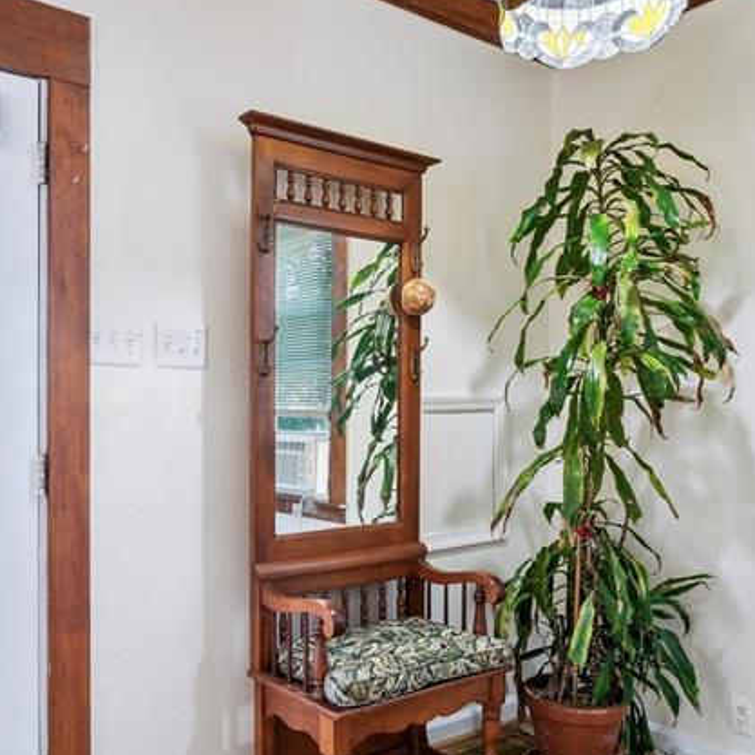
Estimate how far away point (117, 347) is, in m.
2.186
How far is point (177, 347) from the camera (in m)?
2.293
